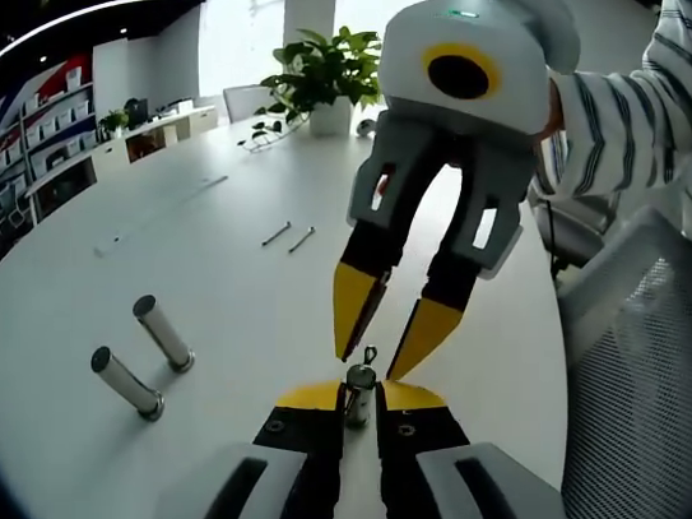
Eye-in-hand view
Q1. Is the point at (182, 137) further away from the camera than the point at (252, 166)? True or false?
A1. true

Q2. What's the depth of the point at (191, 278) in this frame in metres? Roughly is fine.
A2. About 0.25m.

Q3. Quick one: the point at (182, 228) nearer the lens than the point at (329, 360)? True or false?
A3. false

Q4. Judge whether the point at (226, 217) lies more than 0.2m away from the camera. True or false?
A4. true

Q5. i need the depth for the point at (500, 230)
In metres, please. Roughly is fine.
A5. Roughly 0.11m from the viewpoint.

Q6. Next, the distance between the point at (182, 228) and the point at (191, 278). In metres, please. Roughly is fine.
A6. Straight line: 0.12m.

